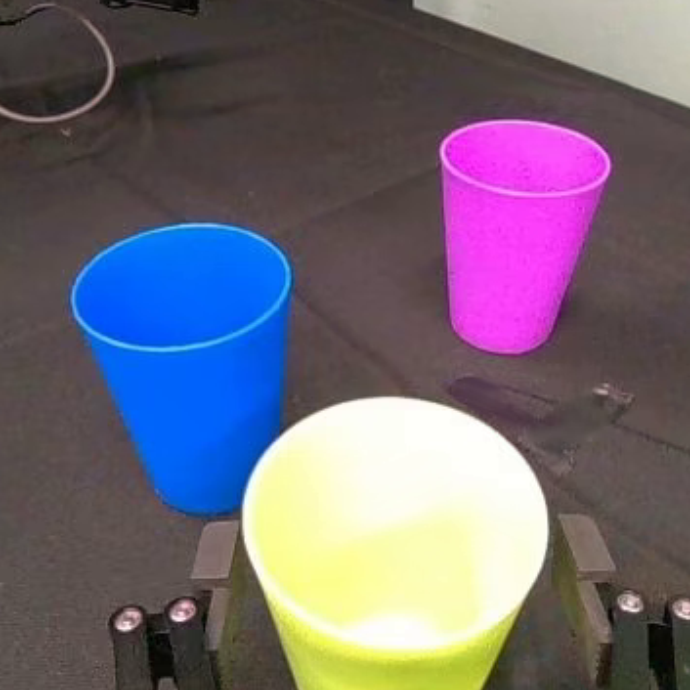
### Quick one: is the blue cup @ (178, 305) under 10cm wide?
Yes

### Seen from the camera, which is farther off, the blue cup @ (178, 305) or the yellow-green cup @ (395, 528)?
The blue cup

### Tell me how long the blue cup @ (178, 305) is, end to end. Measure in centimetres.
9.2cm

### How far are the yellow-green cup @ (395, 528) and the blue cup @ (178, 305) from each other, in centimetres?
11.7cm

